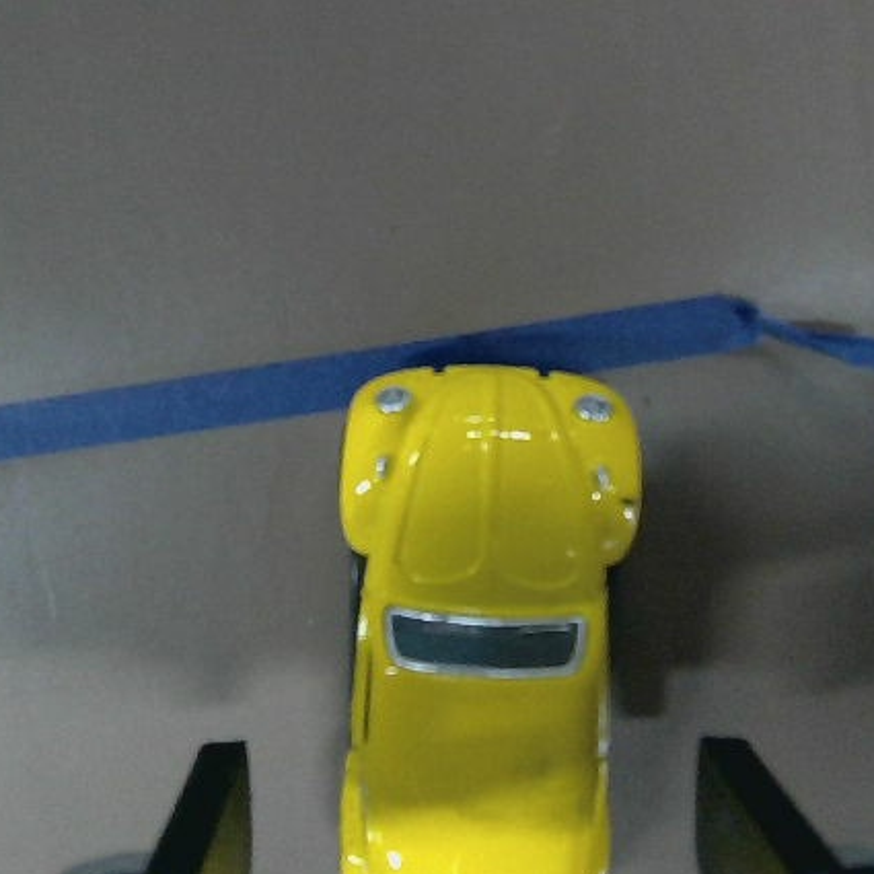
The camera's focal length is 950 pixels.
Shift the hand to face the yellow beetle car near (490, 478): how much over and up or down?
Right by 0.1 cm; up by 5.1 cm.
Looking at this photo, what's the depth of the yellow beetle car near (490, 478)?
15.0 cm.
